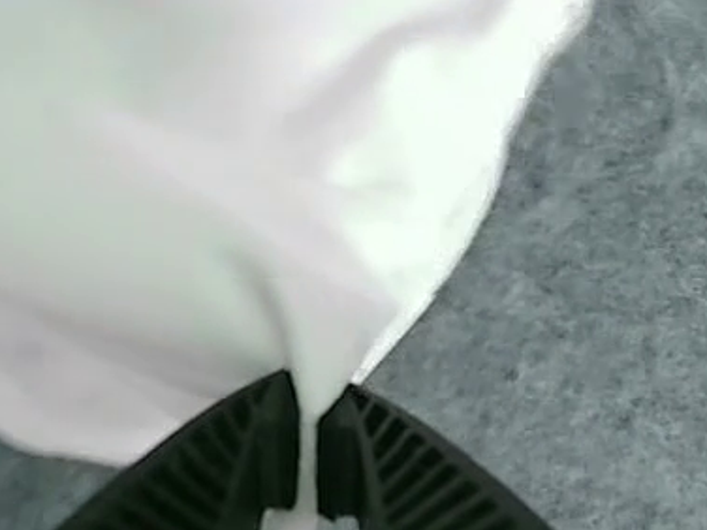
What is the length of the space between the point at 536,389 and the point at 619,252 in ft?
0.135

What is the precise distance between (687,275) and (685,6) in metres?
0.067

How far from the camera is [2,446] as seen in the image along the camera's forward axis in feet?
0.776

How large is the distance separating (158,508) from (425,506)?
0.030 m

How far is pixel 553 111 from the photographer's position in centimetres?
21.5

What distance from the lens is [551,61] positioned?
8.43 inches

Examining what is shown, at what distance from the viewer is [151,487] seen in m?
0.100

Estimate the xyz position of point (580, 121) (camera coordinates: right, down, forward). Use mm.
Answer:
(58, -37, 214)

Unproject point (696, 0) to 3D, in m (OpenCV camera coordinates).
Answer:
(0.086, -0.066, 0.209)

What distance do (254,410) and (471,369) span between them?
11.1cm

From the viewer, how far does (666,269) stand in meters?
0.213

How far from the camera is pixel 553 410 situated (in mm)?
219

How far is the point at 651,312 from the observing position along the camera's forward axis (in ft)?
0.704

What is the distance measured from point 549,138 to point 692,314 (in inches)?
2.26

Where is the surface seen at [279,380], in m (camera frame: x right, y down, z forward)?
(-0.011, 0.017, 0.126)

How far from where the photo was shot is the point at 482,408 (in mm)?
222

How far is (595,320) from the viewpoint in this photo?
0.710 feet

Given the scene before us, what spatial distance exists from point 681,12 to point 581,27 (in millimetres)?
25
